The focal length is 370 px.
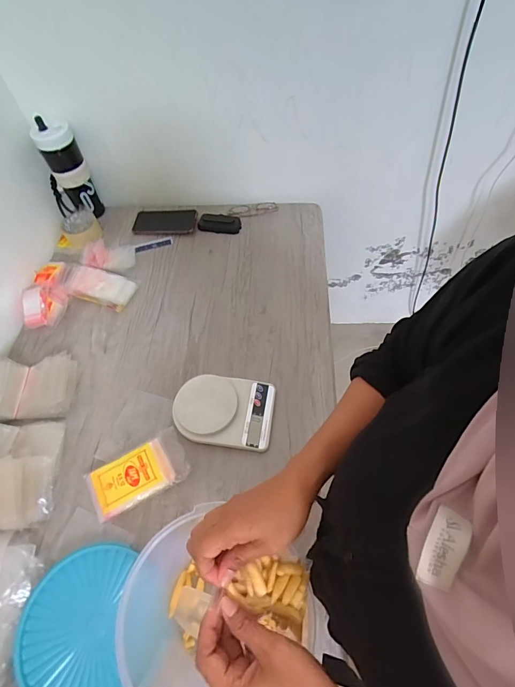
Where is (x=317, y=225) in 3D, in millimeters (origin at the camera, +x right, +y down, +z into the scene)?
(153, -301, 957)

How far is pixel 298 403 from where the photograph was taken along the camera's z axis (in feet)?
2.348

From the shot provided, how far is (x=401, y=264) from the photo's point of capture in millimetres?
1255

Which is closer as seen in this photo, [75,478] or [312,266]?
[75,478]

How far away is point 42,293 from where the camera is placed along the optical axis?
82.8 cm

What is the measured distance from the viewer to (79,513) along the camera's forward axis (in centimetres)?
63.4

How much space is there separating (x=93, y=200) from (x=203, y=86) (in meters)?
0.406

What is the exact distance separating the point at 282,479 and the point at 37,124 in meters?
0.877

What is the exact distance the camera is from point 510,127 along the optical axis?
96.7cm

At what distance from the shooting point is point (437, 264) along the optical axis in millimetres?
1250

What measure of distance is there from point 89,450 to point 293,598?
0.472 m

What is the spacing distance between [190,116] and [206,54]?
0.692 feet

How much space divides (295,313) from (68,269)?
0.530 m

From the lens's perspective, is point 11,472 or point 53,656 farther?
point 11,472

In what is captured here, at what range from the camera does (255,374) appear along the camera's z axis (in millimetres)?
750

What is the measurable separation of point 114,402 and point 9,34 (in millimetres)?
702

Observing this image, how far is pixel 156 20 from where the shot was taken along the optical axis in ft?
1.829

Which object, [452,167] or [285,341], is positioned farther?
[452,167]

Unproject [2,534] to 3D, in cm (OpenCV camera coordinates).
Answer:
(-40.1, 30.0, 58.7)

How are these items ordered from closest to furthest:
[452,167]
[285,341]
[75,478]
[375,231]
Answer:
[75,478] → [285,341] → [452,167] → [375,231]

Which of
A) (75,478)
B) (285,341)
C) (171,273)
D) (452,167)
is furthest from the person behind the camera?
(452,167)

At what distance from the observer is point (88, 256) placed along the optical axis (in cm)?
86.3

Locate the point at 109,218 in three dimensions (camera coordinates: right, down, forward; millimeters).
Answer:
(-382, -321, 964)
